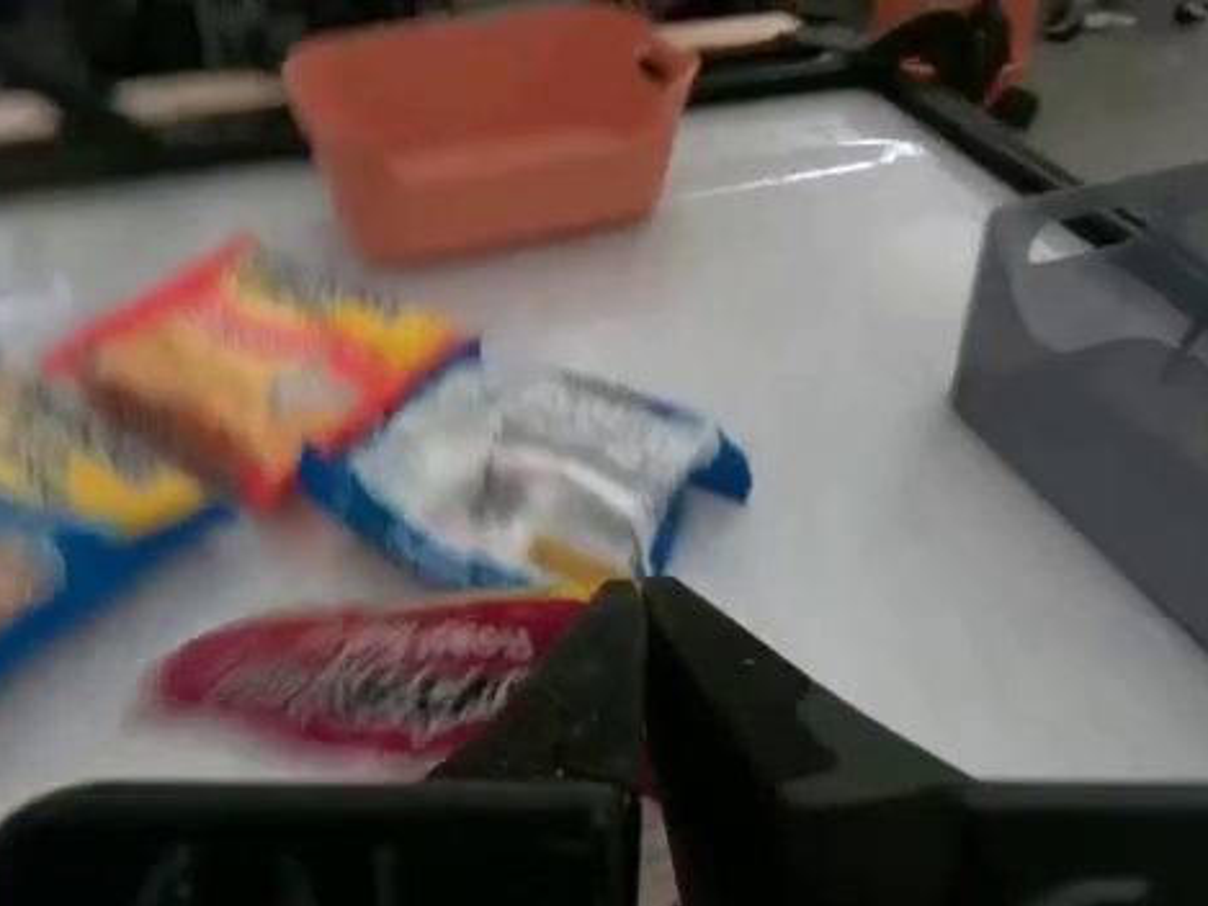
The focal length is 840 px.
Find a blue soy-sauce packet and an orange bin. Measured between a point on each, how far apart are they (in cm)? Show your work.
Blue soy-sauce packet: at (511, 487), depth: about 27.9 cm
Orange bin: at (488, 124), depth: about 50.7 cm
Difference across the image: about 21.6 cm
Depth difference = 50.7 - 27.9 = 22.8 cm
Straight-line distance = sqrt(difference across the image^2 + depth difference^2) = sqrt(21.6^2 + 22.8^2) = 31.4 cm
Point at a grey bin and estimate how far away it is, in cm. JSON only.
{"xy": [1162, 371], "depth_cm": 36.7}
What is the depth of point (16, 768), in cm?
24.2
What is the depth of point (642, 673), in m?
0.079
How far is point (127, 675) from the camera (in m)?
0.264
